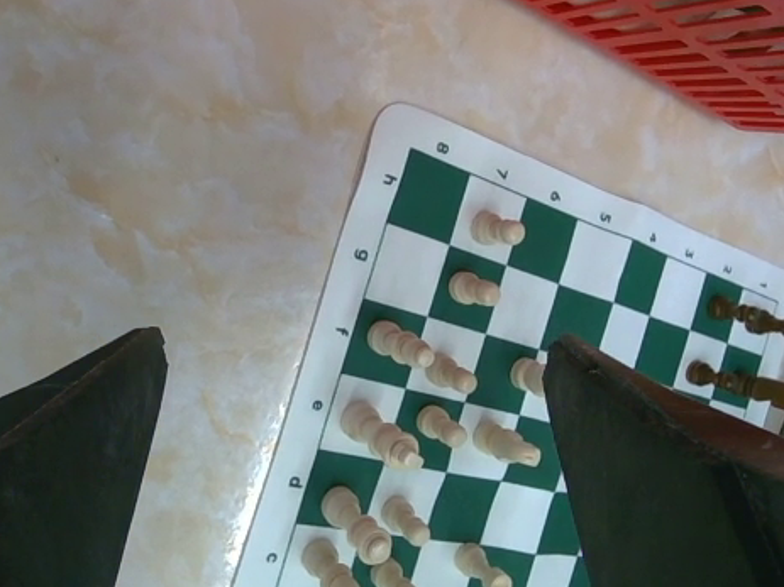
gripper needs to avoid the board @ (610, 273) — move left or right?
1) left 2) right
1)
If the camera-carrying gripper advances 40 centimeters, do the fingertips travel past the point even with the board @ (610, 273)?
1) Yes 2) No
1)
